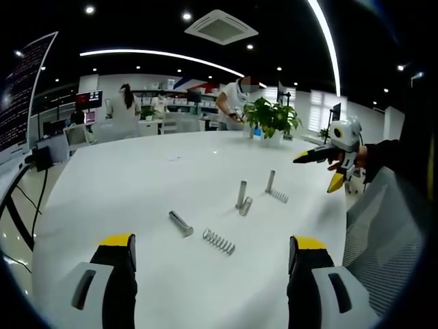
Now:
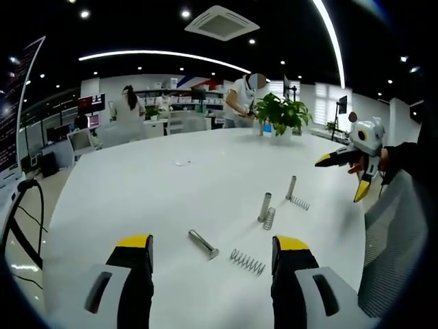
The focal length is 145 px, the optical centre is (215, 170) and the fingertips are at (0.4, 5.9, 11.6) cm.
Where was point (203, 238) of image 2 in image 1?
[181, 218]
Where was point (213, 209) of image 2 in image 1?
[195, 196]
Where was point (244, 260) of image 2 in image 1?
[215, 239]
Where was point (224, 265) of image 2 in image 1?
[197, 242]
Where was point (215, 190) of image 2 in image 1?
[199, 182]
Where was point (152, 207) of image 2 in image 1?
[140, 193]
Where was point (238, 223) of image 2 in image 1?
[215, 209]
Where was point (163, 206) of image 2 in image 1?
[150, 193]
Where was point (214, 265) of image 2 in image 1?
[189, 242]
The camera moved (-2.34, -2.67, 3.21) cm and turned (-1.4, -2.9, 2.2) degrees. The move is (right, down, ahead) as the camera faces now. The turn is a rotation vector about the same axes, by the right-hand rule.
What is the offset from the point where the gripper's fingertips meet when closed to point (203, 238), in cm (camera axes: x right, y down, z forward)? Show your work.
In image 1: (181, 218)
Lens distortion: too large to triangulate
Depth by eye ≈ 21.4 cm
Right of the camera ≈ -2.0 cm
Down from the camera ≈ 10.9 cm
Offset = (right, down, depth) - fingertips = (-2.0, 10.9, 21.4) - (0.4, 5.9, 11.6) = (-2.4, 5.0, 9.8) cm
Between the fingers? no
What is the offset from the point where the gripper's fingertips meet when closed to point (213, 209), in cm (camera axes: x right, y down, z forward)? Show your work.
In image 1: (195, 196)
Lens distortion: small
With the camera's turn undone = (195, 196) rotated by (1.4, 2.9, -2.2) degrees = (203, 193)
Parallax in y = 193 - 209 = -16 px
Pixels from centre = 193 - 170 = 23 px
Depth = (focal length * move down - pixels from centre * move ahead) / parallax = (145 * (-2.67) - 23 * 3.21) / (-16) = (-387.15 - 73.83) / (-16) = -460.98 / (-16) = 28.8 cm
Right of the camera ≈ -0.4 cm
Down from the camera ≈ 7.9 cm
Offset = (right, down, depth) - fingertips = (-0.4, 7.9, 28.8) - (0.4, 5.9, 11.6) = (-0.8, 2.0, 17.2) cm
Between the fingers? no
